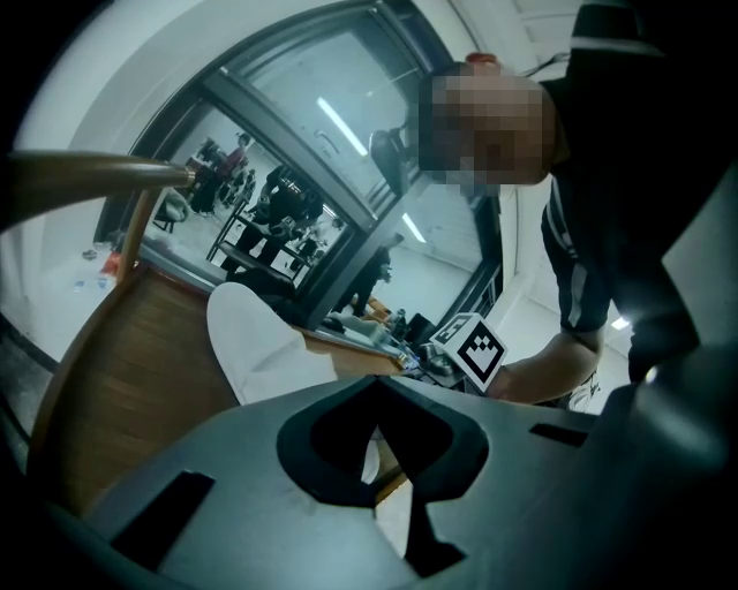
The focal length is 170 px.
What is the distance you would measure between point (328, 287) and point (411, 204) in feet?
1.855

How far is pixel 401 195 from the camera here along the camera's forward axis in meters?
0.751

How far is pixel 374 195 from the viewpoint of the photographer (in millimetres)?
786

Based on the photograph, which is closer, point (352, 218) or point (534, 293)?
point (352, 218)

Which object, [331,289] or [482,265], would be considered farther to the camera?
[482,265]

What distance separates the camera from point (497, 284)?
7.459ft

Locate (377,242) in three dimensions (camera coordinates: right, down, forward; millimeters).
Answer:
(28, -232, 786)

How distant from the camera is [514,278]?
8.275 feet

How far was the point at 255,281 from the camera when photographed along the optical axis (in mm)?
770

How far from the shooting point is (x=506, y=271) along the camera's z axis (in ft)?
7.053

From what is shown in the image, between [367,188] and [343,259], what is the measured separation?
0.379 m

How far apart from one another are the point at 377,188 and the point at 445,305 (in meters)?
1.691

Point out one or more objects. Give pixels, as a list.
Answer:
- slipper [248, 340]

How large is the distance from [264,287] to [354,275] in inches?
18.05

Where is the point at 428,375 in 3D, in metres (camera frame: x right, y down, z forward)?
(0.069, 0.100, 0.194)

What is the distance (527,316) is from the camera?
2802 millimetres

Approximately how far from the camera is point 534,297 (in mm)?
2810
